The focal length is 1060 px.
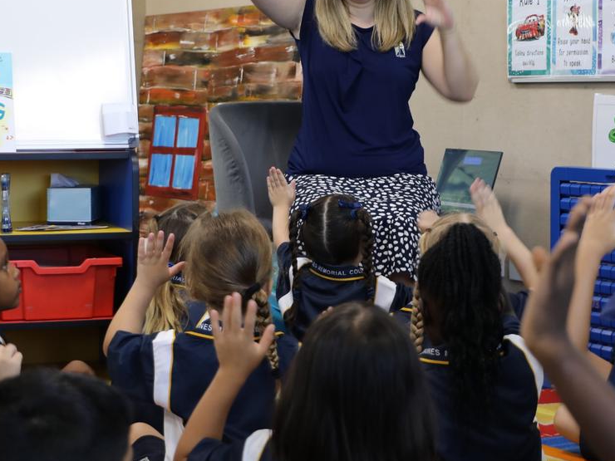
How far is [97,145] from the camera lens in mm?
3451

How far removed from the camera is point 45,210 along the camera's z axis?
12.1 feet

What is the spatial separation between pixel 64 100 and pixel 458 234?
2081 millimetres

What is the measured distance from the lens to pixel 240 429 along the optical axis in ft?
5.64

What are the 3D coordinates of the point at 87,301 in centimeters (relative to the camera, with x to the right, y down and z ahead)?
(-70, 22, 339)

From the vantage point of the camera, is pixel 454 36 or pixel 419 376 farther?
pixel 454 36

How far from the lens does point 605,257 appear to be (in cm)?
320

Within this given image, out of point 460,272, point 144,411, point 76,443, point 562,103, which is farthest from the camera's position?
point 562,103

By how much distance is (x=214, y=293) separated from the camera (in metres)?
1.87

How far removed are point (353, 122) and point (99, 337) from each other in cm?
158

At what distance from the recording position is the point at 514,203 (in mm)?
3738

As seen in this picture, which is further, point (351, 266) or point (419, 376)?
point (351, 266)

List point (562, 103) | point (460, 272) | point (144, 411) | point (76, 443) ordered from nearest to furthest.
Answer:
point (76, 443) → point (460, 272) → point (144, 411) → point (562, 103)

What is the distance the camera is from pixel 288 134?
3397 millimetres

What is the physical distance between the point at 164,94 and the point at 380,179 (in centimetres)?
348

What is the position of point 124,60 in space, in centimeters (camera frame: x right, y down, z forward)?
(-61, -57, 353)

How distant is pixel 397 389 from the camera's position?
1175 millimetres

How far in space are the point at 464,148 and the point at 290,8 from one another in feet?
5.12

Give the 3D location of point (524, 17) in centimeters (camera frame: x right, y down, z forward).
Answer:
(74, -73, 362)

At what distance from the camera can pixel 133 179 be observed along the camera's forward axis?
3390 millimetres

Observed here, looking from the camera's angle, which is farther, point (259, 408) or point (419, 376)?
point (259, 408)

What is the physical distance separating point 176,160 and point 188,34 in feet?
2.24

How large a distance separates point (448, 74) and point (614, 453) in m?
1.72
